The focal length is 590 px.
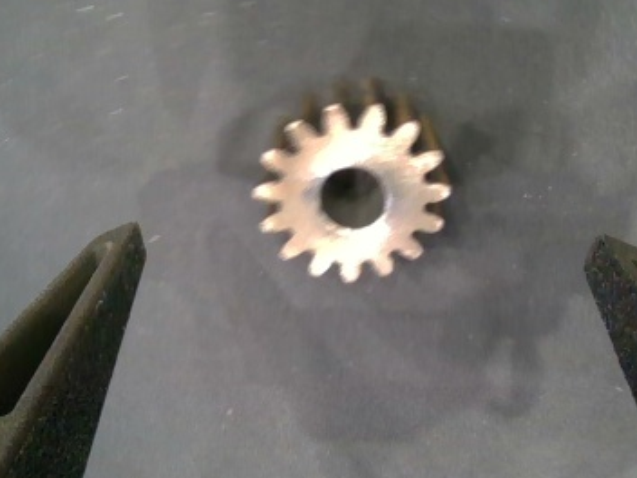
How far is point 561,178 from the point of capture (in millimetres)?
152

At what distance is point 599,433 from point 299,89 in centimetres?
15.1

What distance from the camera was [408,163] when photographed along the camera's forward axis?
0.125 m

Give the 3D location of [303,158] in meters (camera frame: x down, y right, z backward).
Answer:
(-0.017, -0.003, -0.125)

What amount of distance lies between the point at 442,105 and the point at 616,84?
1.61 inches

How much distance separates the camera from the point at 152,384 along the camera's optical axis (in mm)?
189

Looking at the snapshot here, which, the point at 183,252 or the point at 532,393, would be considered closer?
the point at 183,252

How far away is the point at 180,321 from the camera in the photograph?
0.177 metres

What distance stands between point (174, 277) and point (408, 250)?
7.2 centimetres

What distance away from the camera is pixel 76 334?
0.298ft

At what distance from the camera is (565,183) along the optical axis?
152 mm

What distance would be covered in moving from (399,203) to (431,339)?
64mm

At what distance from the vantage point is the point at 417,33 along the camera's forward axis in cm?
13.6

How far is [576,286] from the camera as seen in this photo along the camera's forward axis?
0.167 meters

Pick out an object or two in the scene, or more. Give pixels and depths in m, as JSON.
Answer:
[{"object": "smaller gear", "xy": [353, 192], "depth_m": 0.135}]

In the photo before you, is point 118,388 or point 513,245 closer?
point 513,245

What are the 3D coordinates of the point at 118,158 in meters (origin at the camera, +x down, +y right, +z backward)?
(-0.021, -0.052, -0.152)

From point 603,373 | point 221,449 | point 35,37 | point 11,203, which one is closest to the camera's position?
point 35,37
